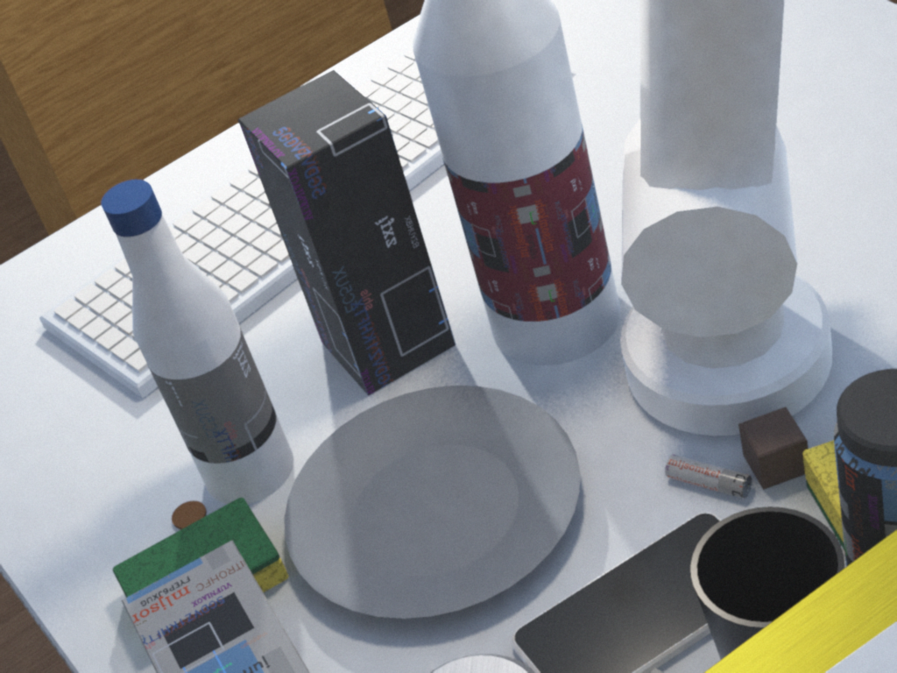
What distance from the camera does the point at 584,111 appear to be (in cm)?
129.3

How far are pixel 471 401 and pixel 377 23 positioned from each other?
170.4 centimetres

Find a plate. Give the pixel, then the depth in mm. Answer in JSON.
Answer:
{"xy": [432, 501], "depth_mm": 1030}

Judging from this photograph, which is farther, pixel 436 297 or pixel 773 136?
pixel 436 297

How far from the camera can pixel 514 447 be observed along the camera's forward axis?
3.416ft

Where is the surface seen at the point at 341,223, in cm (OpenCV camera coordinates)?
(-6.6, -6.9, 102.9)

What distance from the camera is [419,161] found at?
1.270 metres

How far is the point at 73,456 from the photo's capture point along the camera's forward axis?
44.78 inches

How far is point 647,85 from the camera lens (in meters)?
0.901

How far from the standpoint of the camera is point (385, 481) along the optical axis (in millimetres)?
1051

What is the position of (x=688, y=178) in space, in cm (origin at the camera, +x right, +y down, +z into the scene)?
(13.1, -8.7, 91.9)

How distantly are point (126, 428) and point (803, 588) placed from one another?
1.643 ft

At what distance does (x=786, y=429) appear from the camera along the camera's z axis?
97.4 cm

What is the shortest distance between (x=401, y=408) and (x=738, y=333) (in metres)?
0.224

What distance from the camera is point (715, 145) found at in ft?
2.951

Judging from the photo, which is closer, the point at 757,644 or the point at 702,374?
the point at 757,644

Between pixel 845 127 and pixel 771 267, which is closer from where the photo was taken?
pixel 771 267

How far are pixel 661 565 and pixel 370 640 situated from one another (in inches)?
6.82

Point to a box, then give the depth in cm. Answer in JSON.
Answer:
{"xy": [349, 229], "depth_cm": 103.4}
